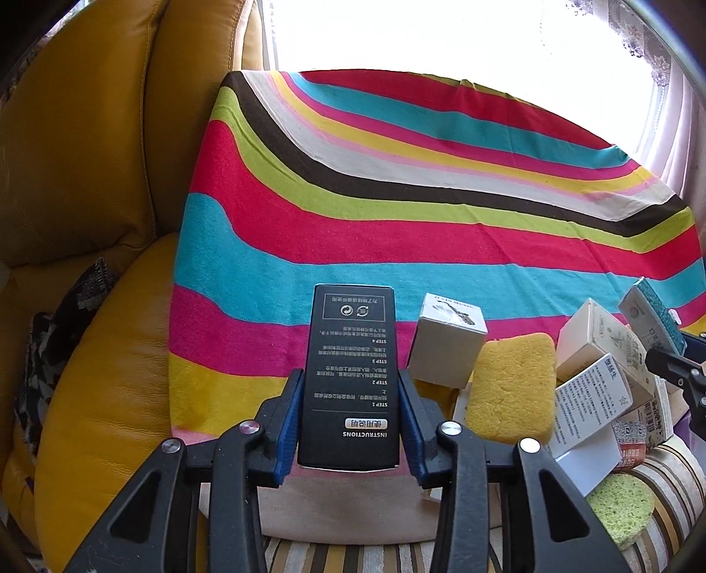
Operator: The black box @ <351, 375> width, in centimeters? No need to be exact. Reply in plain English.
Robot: The physical width of the black box @ <351, 375> comes out to 4 centimeters.
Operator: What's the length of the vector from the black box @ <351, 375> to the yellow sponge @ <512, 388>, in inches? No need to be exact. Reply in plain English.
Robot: The Euclidean distance from the black box @ <351, 375> to the yellow sponge @ <512, 388> measures 3 inches.
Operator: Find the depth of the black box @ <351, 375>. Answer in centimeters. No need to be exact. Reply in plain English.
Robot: The distance between the lens and the black box @ <351, 375> is 10 centimeters.
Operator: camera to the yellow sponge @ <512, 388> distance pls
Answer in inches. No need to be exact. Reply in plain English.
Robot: In camera coordinates, the yellow sponge @ <512, 388> has a depth of 5 inches.
